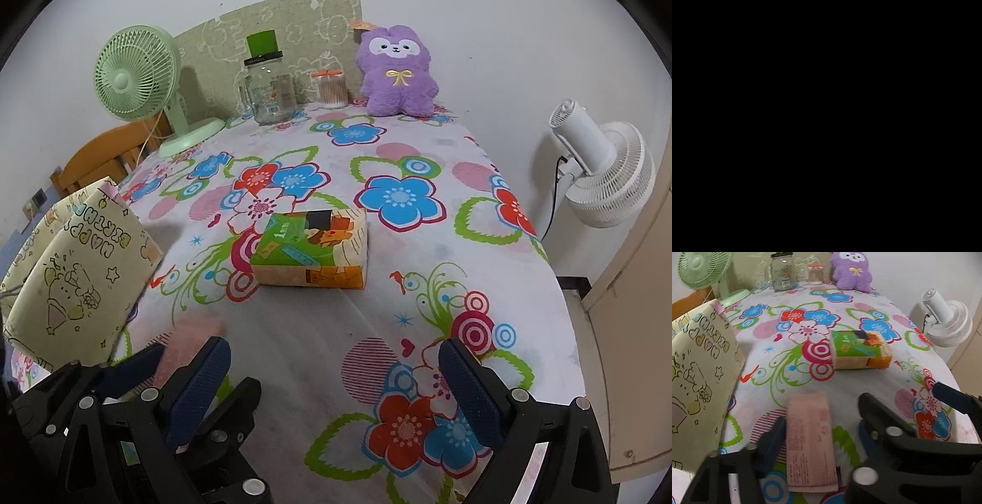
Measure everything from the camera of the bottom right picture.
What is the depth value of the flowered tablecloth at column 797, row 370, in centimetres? 16.0 cm.
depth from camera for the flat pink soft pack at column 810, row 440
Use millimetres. 100 mm.
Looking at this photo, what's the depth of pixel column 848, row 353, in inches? 5.8 in.
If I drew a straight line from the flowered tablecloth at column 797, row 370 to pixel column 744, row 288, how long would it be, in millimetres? 518 mm.
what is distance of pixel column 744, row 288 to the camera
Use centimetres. 39.7 cm.
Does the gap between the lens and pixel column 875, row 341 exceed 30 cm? Nope.
